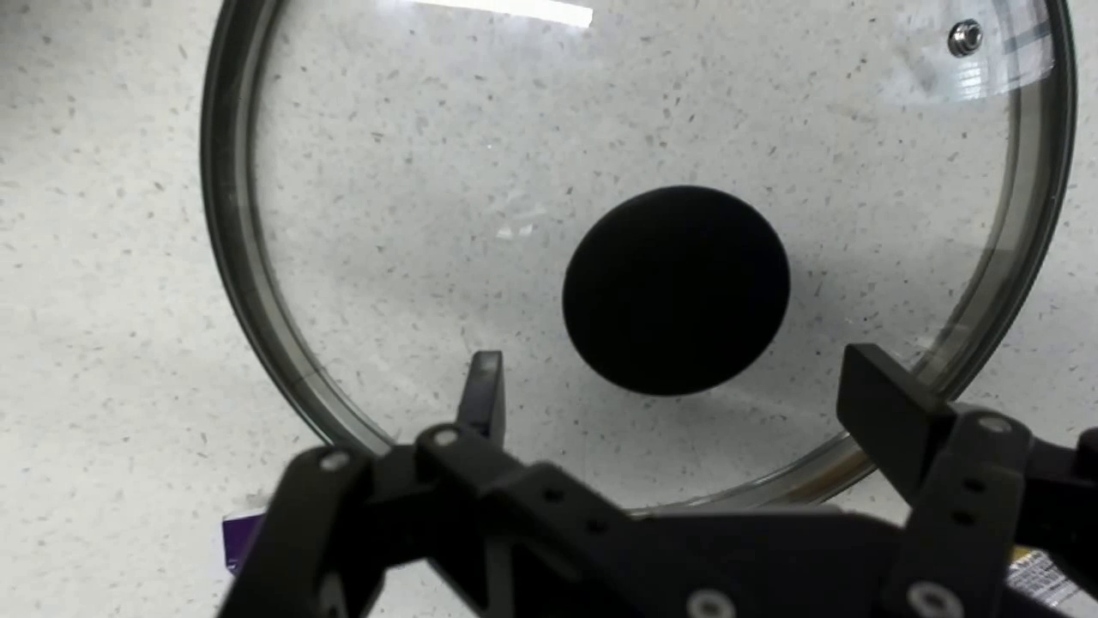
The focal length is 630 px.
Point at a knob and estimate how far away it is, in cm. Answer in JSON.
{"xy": [678, 293], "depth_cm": 16.2}
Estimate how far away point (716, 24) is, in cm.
19.8
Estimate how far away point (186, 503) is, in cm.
26.6
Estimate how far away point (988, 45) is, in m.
0.203
